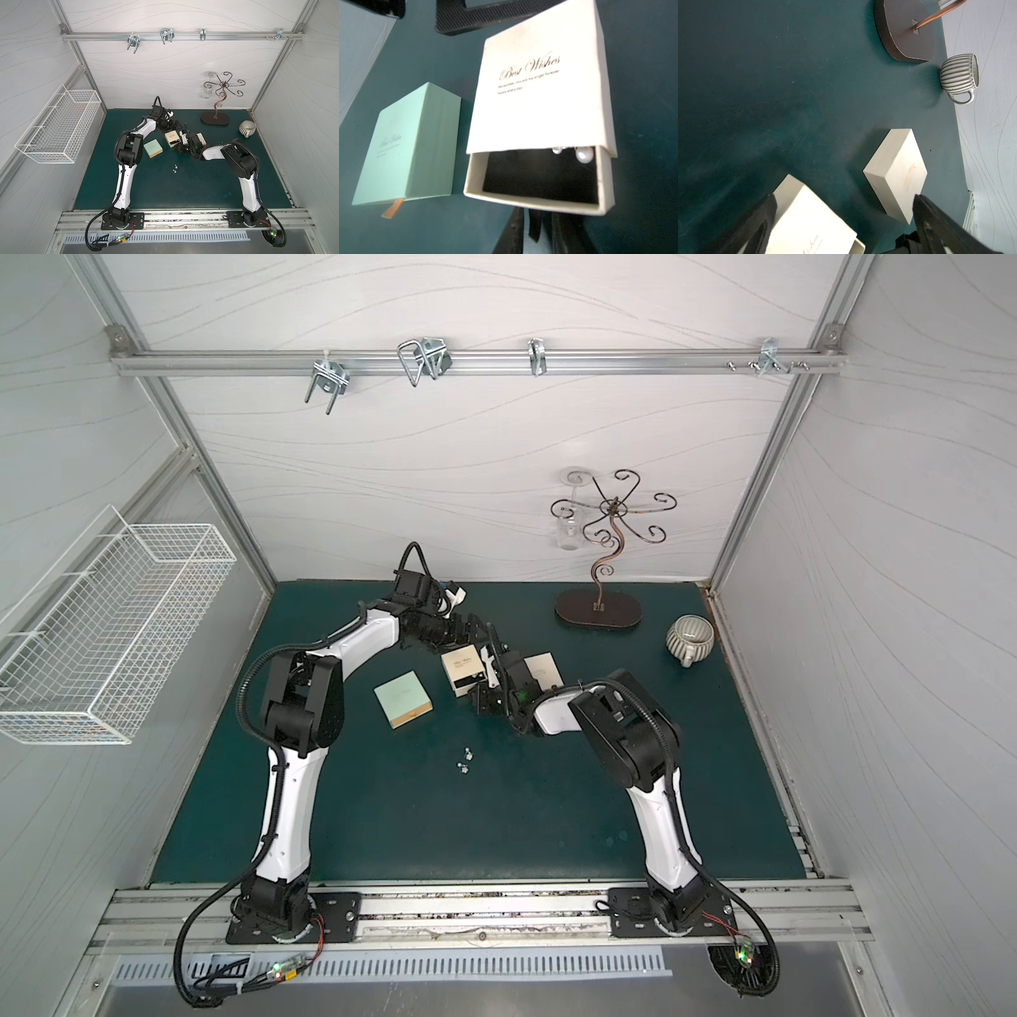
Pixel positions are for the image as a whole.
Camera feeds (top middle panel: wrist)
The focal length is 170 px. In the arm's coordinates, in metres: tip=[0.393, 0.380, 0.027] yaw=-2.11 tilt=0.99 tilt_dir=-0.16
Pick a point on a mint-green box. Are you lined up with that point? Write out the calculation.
Mint-green box: pixel (412, 142)
Spot straight below the gripper: (540, 213)
Offset right in the picture ≈ -0.100 m
Offset up in the picture ≈ 0.046 m
Picture right, in the arm's axes = (cos(yaw), sin(yaw)) = (cos(-2.11), sin(-2.11)) = (-0.513, -0.858)
Picture up, in the arm's axes = (-sin(yaw), cos(yaw)) = (0.858, -0.513)
Move = offset right * picture right + offset up * picture up = -0.100 * (-0.513, -0.858) + 0.046 * (0.858, -0.513) = (0.091, 0.062) m
Target = tip + move = (0.393, 0.380) + (0.091, 0.062) = (0.484, 0.442) m
Length of the move = sqrt(0.091^2 + 0.062^2) = 0.110 m
Lined up (within 0.02 m)? 0.110 >= 0.02, so no
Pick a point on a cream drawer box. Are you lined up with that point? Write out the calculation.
Cream drawer box: pixel (539, 95)
Spot straight below the gripper: (540, 213)
Offset right in the picture ≈ 0.017 m
Offset up in the picture ≈ 0.055 m
Picture right, in the arm's axes = (cos(yaw), sin(yaw)) = (cos(-2.11), sin(-2.11)) = (-0.513, -0.858)
Picture up, in the arm's axes = (-sin(yaw), cos(yaw)) = (0.858, -0.513)
Move = offset right * picture right + offset up * picture up = 0.017 * (-0.513, -0.858) + 0.055 * (0.858, -0.513) = (0.038, -0.043) m
Target = tip + move = (0.393, 0.380) + (0.038, -0.043) = (0.431, 0.337) m
Length of the move = sqrt(0.038^2 + (-0.043)^2) = 0.057 m
Lined up (within 0.02 m)? 0.057 >= 0.02, so no
